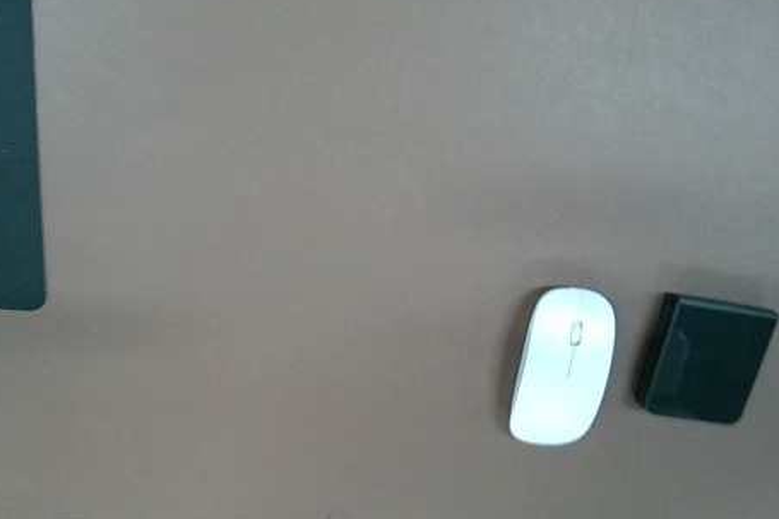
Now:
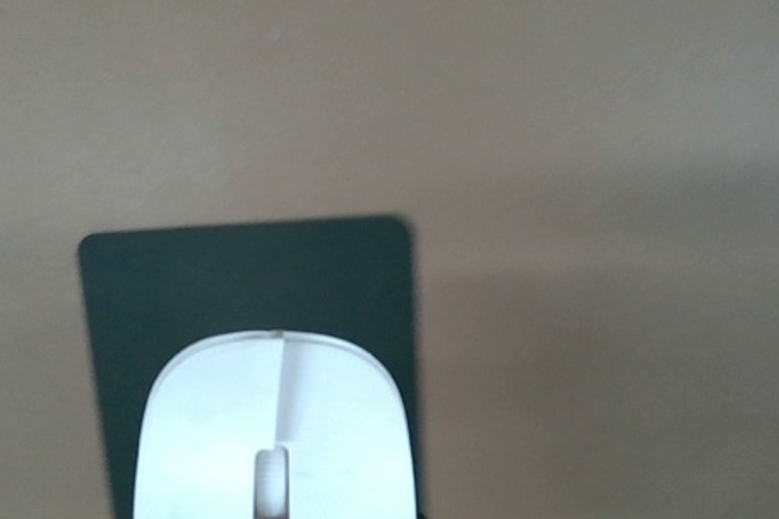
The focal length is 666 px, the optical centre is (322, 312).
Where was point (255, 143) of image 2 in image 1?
out of view
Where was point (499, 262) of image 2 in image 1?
[101, 14]
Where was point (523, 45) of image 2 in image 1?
out of view
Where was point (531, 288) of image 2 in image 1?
[126, 39]
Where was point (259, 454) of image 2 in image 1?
out of view
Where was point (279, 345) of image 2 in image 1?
out of view
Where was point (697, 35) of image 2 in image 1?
out of view
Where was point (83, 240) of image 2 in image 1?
out of view
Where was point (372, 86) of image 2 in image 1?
out of view
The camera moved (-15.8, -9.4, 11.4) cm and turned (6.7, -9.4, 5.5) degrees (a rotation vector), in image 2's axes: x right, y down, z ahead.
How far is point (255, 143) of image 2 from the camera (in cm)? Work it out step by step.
Match in image 1: out of view, so can't triangulate
Depth by eye ≈ 30.8 cm
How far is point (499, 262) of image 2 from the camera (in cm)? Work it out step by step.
Match in image 1: (101, 14)
Lens distortion: small
With the camera's turn undone = (101, 14) rotated by (-6.7, 9.4, -5.5) degrees = (202, 129)
Disparity in x = 202 - 499 = -297 px
Pixels from centre = 202 - 322 = -120 px
Depth = (focal length * move right - pixels from centre * move ahead) / disparity = (666 * (-15.8) - (-120) * 11.4) / (-297) = (-10522.8 - (-1368)) / (-297) = -9154.8 / (-297) = 30.8 cm
